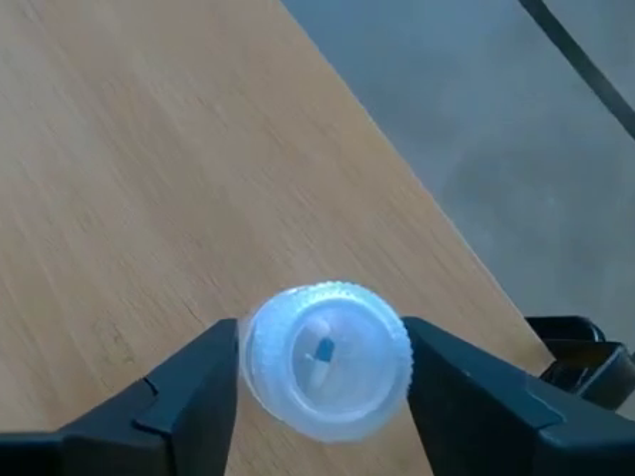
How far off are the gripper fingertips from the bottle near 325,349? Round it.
2 centimeters in a straight line.

